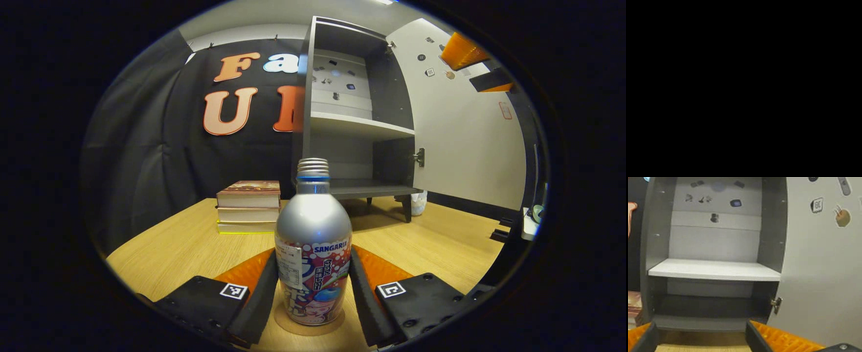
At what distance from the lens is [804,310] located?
1.193 ft

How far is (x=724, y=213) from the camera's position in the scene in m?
0.69

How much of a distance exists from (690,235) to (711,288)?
10.69 inches

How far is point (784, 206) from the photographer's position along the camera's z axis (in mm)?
506

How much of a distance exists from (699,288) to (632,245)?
442 mm

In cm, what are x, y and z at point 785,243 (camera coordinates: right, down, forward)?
(11.9, -6.7, 50.9)

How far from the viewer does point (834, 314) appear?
0.885 ft

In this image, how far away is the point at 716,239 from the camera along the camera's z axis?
2.305 ft

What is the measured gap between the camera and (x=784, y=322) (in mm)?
438

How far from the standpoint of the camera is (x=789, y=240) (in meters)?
0.45

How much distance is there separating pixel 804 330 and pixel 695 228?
0.56 m

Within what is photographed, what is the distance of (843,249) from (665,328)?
502 millimetres

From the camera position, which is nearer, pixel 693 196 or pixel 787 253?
pixel 787 253

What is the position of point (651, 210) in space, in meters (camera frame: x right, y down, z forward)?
(-0.226, -0.154, 0.385)

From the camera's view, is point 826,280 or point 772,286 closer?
point 826,280

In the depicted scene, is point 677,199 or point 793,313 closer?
point 793,313

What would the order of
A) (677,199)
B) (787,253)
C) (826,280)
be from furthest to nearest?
(677,199)
(787,253)
(826,280)

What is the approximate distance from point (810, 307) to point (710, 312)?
39.0 cm

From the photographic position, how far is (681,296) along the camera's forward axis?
2.354 feet

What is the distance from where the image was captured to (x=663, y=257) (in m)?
0.58

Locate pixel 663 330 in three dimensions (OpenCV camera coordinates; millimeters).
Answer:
(-276, 277, 555)

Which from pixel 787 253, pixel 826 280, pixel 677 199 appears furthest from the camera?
pixel 677 199

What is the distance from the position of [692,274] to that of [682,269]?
0.06 metres
